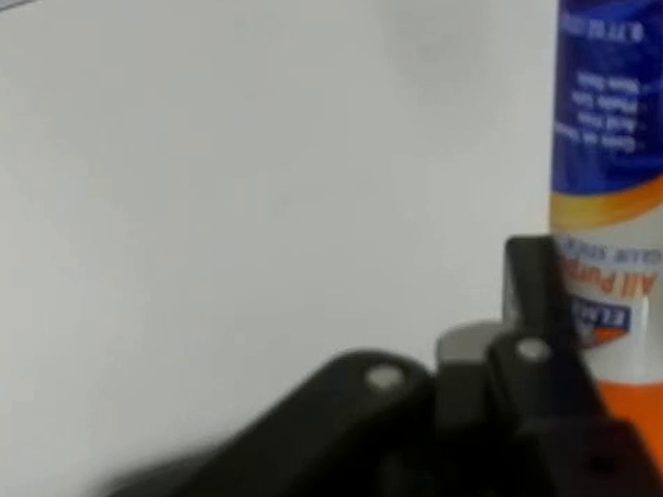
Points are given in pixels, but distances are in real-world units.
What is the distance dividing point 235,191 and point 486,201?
0.259 ft

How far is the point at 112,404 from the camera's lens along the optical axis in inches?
15.32

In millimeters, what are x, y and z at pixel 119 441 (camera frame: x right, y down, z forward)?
(-79, 73, 406)

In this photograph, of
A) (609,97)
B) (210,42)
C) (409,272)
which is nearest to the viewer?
(609,97)

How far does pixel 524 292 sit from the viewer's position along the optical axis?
148mm

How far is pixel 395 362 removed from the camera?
0.405 feet

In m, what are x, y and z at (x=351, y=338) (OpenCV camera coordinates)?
(0.008, 0.032, 0.367)

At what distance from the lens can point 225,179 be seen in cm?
31.5

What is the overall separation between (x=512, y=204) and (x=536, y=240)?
0.165 metres

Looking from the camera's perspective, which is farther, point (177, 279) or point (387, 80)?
point (177, 279)

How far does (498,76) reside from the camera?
291mm

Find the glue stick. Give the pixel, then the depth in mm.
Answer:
(623, 90), 143 mm

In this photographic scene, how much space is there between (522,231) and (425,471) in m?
0.222

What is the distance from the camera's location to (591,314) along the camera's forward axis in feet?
0.520

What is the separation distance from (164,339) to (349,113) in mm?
115

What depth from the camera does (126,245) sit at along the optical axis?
334 mm

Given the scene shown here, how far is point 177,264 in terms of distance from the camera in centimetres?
34.0

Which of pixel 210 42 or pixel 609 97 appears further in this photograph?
pixel 210 42
